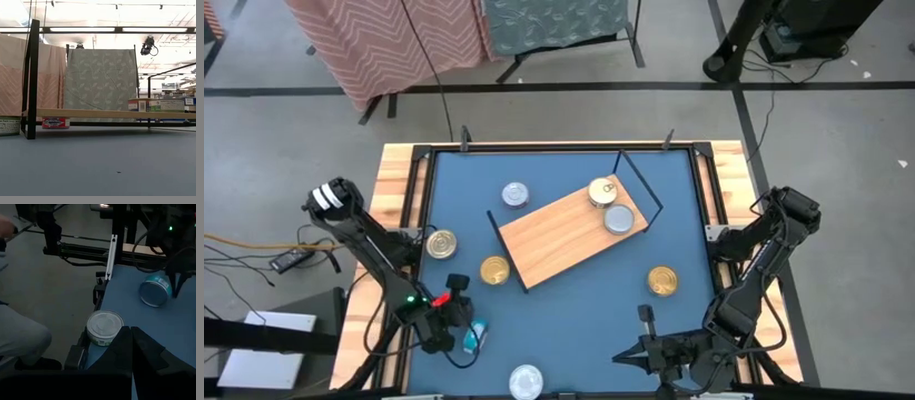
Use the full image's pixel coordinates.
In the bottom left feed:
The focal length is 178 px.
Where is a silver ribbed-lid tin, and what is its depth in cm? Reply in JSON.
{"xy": [104, 326], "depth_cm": 38.9}
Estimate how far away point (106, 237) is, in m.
2.846
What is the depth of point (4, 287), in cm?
174.2
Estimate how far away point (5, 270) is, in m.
1.952
